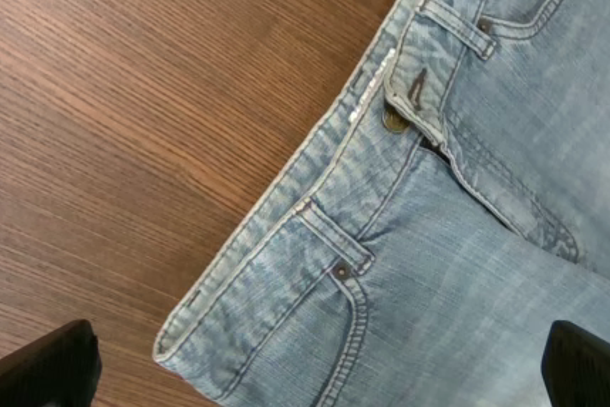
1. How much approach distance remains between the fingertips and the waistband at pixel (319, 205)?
14.1 cm
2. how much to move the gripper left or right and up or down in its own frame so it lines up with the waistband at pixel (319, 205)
left by 0.3 cm, down by 4.6 cm
